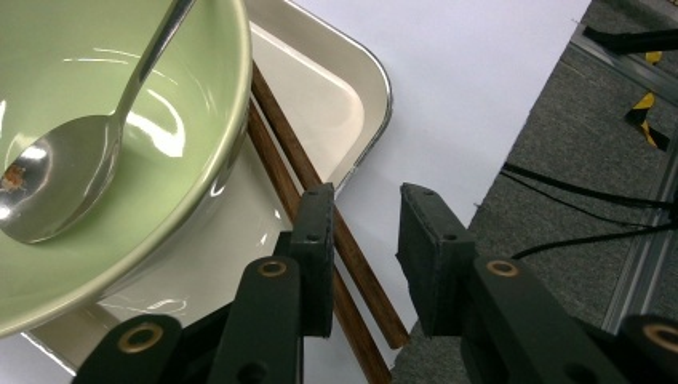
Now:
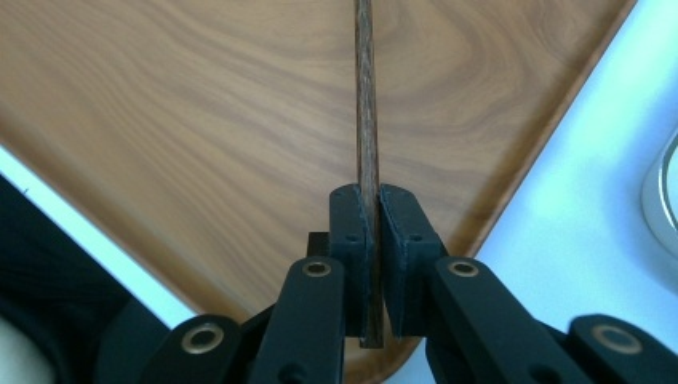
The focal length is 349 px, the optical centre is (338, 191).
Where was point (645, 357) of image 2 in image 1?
on the gripper
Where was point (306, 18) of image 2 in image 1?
out of view
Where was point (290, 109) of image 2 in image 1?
out of view
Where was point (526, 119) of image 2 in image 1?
out of view
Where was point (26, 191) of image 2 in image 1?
out of view
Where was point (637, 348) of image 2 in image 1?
on the gripper
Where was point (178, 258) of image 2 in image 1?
out of view
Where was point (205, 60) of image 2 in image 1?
out of view
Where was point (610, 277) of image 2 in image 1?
out of view
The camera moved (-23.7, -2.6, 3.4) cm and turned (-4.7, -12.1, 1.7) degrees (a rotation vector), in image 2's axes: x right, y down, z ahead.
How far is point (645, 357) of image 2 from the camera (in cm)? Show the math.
Match in image 1: it moves with the camera, so can't triangulate
Estimated depth ~ 5.0 cm
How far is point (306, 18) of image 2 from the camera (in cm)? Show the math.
Match in image 1: out of view, so can't triangulate
Estimated depth ~ 15.3 cm
